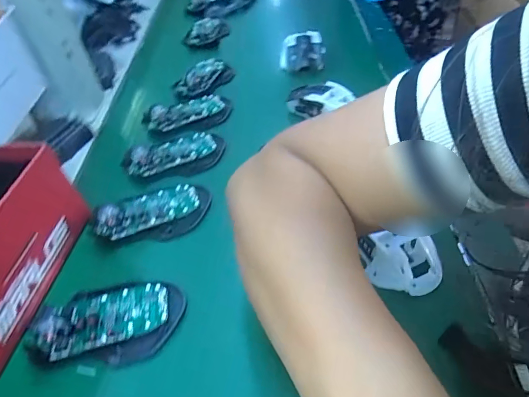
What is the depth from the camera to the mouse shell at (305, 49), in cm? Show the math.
Edges: (280, 52), (325, 52)
Actual size parallel to the image plane ~ 7.0 cm
Apparent size = 325 - 280 = 45 px
Focal length ~ 400 px
Distance = focal length * actual size / apparent size = 400 * 7.0 / 45 = 62.2 cm
